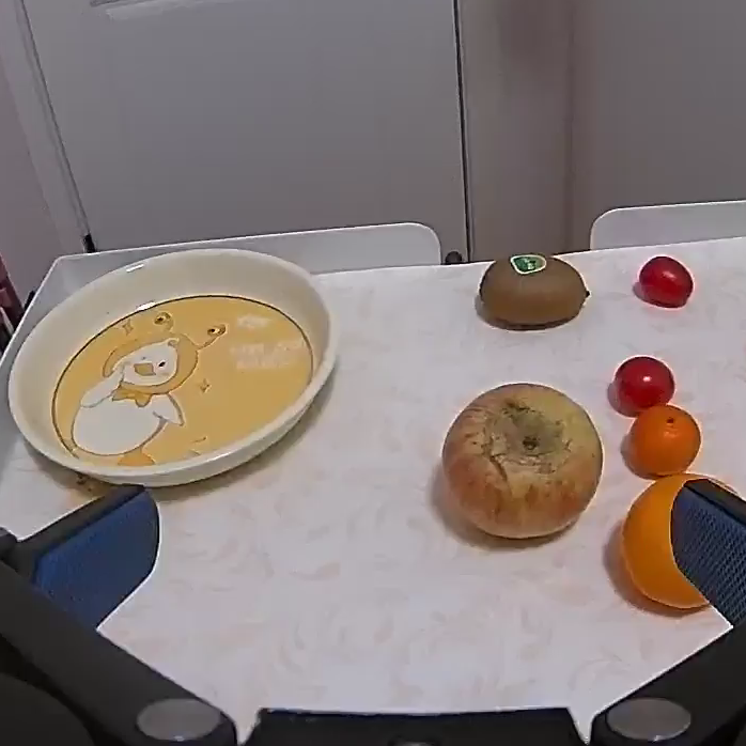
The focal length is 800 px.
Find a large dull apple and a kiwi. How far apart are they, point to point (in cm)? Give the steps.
Large dull apple: pixel (523, 462), depth ≈ 32.8 cm
Kiwi: pixel (533, 293), depth ≈ 46.5 cm
Difference in the image plane ≈ 7.7 cm
Depth difference = 46.5 - 32.8 = 13.7 cm
Total distance = √(difference in the image plane² + depth difference²) = √(7.7² + 13.7²) = 15.7 cm
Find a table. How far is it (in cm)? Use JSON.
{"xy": [341, 585], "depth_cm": 34.5}
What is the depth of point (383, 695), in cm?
29.9
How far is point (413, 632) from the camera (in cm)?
32.3
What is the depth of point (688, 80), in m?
0.76
